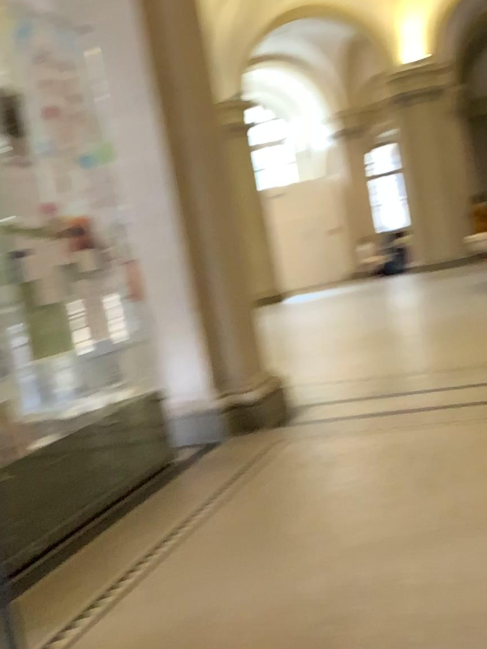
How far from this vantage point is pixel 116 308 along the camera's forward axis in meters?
4.90

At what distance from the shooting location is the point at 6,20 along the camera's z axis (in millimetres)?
4143

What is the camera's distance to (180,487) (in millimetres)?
4422

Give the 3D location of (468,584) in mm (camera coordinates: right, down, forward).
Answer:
(644, 745, 2618)

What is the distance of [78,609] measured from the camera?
2934mm

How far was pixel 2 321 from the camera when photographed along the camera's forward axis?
3.74m

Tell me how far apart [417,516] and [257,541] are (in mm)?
594

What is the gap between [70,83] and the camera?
15.4 feet

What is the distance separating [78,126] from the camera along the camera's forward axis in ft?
15.5

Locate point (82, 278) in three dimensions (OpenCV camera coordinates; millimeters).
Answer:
(-808, -229, 4537)

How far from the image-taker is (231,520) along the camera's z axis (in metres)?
3.68

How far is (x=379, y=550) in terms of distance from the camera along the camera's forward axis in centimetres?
303

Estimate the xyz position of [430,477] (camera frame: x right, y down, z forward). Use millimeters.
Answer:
(770, 636, 3780)
